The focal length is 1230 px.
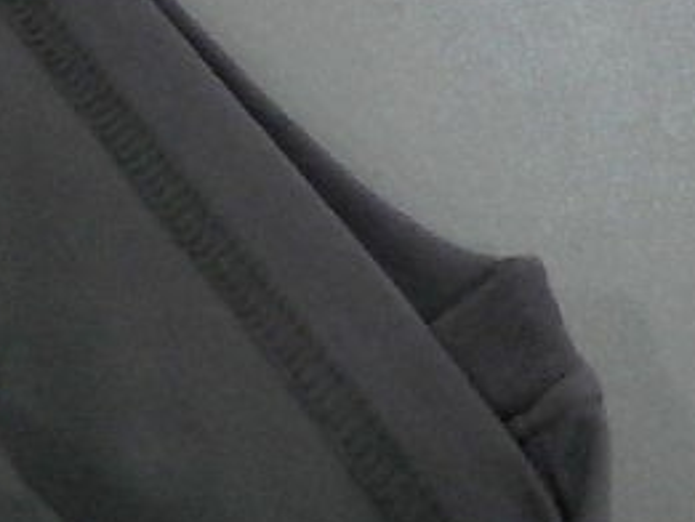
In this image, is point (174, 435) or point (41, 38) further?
point (41, 38)

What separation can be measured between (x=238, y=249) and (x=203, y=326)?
1.3 centimetres

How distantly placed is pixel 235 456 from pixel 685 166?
0.086 metres

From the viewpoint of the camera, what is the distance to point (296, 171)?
204 millimetres

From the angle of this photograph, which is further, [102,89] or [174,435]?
[102,89]

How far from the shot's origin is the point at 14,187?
210 millimetres

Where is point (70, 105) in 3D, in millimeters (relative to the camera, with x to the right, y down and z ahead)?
(-47, -27, 214)

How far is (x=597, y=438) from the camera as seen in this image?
7.29 inches

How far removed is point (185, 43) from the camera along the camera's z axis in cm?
21.2

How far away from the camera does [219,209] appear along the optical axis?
0.665ft

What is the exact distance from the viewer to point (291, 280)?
0.642 feet

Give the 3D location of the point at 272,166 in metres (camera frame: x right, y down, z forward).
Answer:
(-0.012, -0.015, 0.201)

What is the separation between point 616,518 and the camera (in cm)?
18.4

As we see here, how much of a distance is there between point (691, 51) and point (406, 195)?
0.057 m

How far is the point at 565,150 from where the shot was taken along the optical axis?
0.674ft

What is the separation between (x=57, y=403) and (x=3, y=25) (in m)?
0.070

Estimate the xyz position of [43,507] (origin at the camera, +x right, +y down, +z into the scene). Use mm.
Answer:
(-44, 35, 187)

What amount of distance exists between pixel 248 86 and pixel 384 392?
0.061m

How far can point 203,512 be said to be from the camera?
0.613ft

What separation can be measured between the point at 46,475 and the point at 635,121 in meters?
0.110
